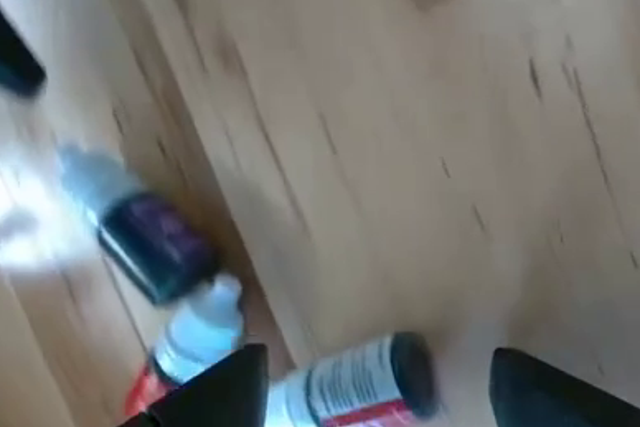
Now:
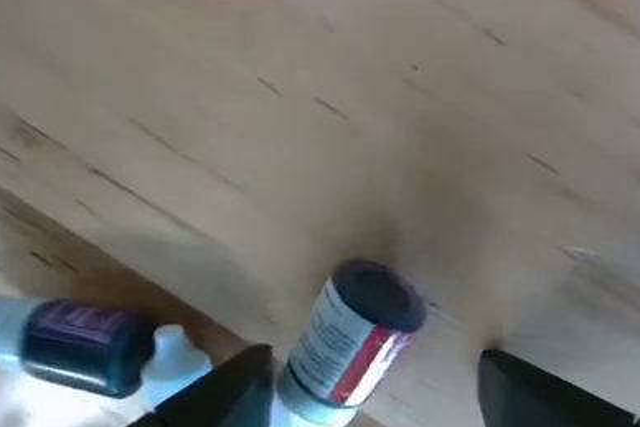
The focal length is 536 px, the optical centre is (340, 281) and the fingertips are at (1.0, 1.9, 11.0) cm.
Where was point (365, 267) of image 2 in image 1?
[417, 347]
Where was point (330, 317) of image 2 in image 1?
[372, 365]
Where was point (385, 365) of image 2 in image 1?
out of view
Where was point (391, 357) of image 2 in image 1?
[389, 426]
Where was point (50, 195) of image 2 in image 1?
[209, 111]
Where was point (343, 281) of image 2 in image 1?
[399, 345]
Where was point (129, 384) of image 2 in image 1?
[169, 298]
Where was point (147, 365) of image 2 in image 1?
[196, 295]
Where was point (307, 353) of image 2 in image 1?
[332, 377]
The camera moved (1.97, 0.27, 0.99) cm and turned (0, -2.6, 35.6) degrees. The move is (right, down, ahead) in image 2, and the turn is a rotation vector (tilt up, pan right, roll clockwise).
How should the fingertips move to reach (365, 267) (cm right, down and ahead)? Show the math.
In image 1: (417, 347)
Lens distortion: small
With the camera's turn undone = (417, 347) rotated by (0, 2.6, -35.6) degrees = (465, 283)
Shift in x = 465 - 365 = 100 px
Pixels from centre = 465 - 340 = 125 px
Depth = (focal length * move right - pixels from centre * move ahead) / shift = (536 * 1.97 - 125 * 0.99) / 100 = (1055.92 - 123.75) / 100 = 932.17 / 100 = 9.3 cm
Right of the camera = (x - centre x) * depth / focal length = (365 - 340) * 9.3 / 536 = 0.4 cm
Down from the camera = (y - centre y) * depth / focal length = (267 - 281) * 9.3 / 536 = -0.2 cm
From the fingertips = (right, down, depth) - fingertips = (0.4, -0.2, 9.3) - (1.0, 1.9, 11.0) = (-0.6, -2.1, -1.7) cm
Between the fingers? no
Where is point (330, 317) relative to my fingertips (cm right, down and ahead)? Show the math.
In image 1: (372, 365)
Lens distortion: small
With the camera's turn undone = (372, 365) rotated by (0, 2.6, -35.6) degrees = (438, 324)
Shift in x = 438 - 330 = 108 px
Pixels from centre = 438 - 340 = 98 px
Depth = (focal length * move right - pixels from centre * move ahead) / shift = (536 * 1.97 - 98 * 0.99) / 108 = (1055.92 - 97.02) / 108 = 958.9 / 108 = 8.9 cm
Right of the camera = (x - centre x) * depth / focal length = (330 - 340) * 8.9 / 536 = -0.2 cm
Down from the camera = (y - centre y) * depth / focal length = (317 - 281) * 8.9 / 536 = 0.6 cm
From the fingertips = (right, down, depth) - fingertips = (-0.2, 0.6, 8.9) - (1.0, 1.9, 11.0) = (-1.2, -1.3, -2.1) cm
Between the fingers? no
